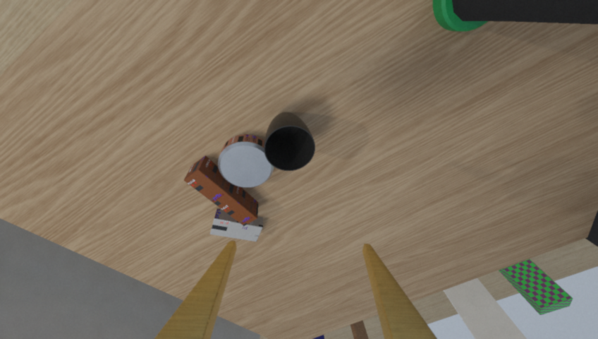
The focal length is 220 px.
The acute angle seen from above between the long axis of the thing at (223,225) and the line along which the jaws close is 22 degrees.
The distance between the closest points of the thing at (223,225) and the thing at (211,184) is 0.01 m.
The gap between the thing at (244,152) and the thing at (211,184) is 0.01 m.
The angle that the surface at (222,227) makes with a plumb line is 90 degrees.
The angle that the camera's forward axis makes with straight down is 35 degrees.
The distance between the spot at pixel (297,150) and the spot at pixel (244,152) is 0.08 m.
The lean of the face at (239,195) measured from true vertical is 0 degrees.
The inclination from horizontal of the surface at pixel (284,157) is 85 degrees.
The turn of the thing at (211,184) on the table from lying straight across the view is 56 degrees.
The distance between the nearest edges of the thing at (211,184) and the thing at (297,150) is 0.11 m.
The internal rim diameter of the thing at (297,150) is 0.06 m.
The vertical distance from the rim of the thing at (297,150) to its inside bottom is 0.08 m.
